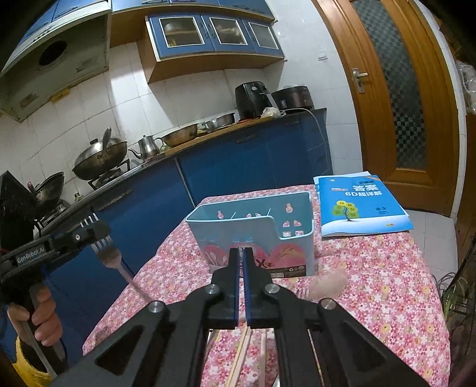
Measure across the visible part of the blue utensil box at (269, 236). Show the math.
True span ≈ 18.9 cm
Edge pixels: (196, 243), (313, 232)
Span in the image = √((313 − 196)² + (243 − 232)²) = 118 px
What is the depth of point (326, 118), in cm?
125.2
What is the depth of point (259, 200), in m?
0.29
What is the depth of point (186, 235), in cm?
45.7
